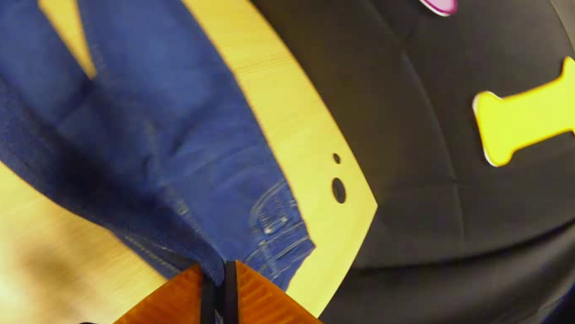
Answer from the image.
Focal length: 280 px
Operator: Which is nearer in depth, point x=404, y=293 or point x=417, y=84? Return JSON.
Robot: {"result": "point x=417, y=84"}
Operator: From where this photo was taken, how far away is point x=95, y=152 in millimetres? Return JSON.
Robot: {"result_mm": 190}
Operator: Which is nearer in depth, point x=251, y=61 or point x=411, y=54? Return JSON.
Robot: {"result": "point x=411, y=54"}
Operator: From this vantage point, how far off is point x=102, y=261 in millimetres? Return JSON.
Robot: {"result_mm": 174}
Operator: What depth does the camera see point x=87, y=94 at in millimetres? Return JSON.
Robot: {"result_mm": 196}
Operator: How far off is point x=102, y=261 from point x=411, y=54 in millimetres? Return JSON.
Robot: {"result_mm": 519}
